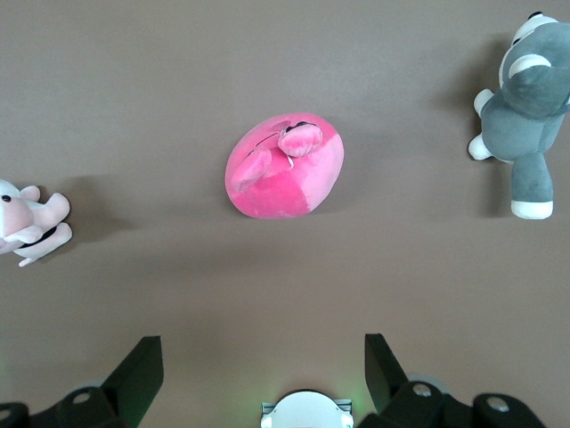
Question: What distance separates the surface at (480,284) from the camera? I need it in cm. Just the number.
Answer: 63.2

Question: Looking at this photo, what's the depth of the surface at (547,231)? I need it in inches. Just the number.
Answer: 23.8

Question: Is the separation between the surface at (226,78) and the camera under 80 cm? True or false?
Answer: True

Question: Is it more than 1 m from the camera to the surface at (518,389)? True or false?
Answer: False

